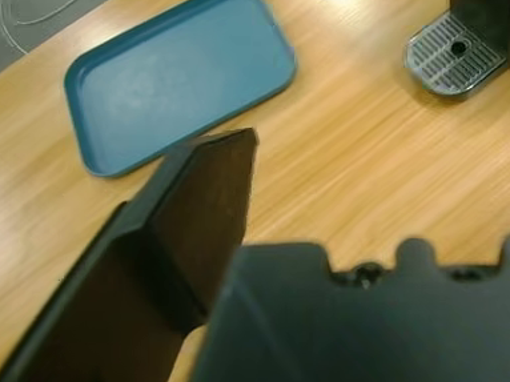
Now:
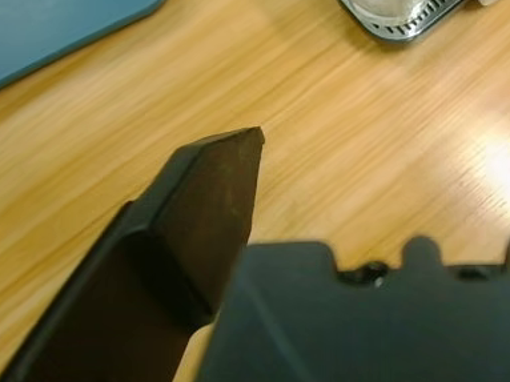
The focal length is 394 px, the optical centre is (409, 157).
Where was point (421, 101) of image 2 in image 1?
[476, 142]
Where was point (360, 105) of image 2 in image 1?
[426, 147]
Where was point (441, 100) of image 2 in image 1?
[493, 140]
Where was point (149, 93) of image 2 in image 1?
[276, 145]
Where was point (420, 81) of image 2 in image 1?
[475, 127]
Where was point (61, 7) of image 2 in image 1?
[225, 90]
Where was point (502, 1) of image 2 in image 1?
out of view
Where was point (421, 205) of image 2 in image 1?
[478, 227]
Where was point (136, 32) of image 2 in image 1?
[270, 104]
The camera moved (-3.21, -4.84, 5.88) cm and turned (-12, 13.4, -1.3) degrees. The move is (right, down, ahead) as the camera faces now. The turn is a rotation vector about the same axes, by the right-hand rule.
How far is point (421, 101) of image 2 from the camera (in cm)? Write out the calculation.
In image 1: (476, 142)
Lens distortion: small
Corrected for the turn = (476, 142) rotated by (12, -13.4, 1.3) degrees = (385, 58)
Parallax in y = 58 - 101 = -43 px
Pixels from centre = 58 - 157 = -99 px
Depth = (focal length * move down - pixels from centre * move ahead) / parallax = (394 * (-4.84) - (-99) * 5.88) / (-43) = (-1906.96 - (-582.12)) / (-43) = -1324.84 / (-43) = 30.8 cm
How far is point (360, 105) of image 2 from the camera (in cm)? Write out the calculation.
In image 1: (426, 147)
Lens distortion: small
Corrected for the turn = (426, 147) rotated by (12, -13.4, 1.3) degrees = (333, 61)
Parallax in y = 61 - 105 = -44 px
Pixels from centre = 61 - 157 = -96 px
Depth = (focal length * move down - pixels from centre * move ahead) / parallax = (394 * (-4.84) - (-96) * 5.88) / (-44) = (-1906.96 - (-564.48)) / (-44) = -1342.48 / (-44) = 30.5 cm
